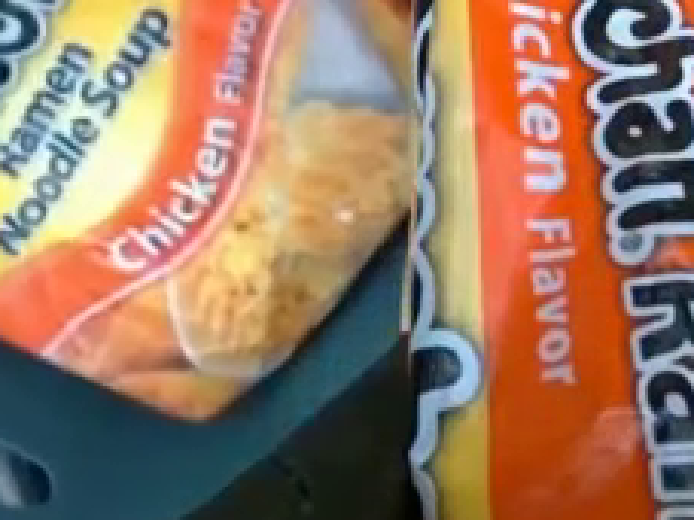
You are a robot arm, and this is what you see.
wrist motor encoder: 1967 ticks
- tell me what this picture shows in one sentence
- it's a blurry close-up of two orange and yellow packages of chicken flavor ramen noodle soup, with a dark surface showing between them.
- How far back from the lens is the point at 613,481?
- 7.2 centimetres.
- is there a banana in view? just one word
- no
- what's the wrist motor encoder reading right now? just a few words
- 1967 ticks
- From the camera, how far is the point at 625,314?
- 7.6 centimetres.
- How far away from the viewer does the orange packet at pixel 601,223 sit?
- 7.9 centimetres.
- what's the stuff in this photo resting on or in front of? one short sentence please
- there's a dark, bluish-grey surface behind and below it.
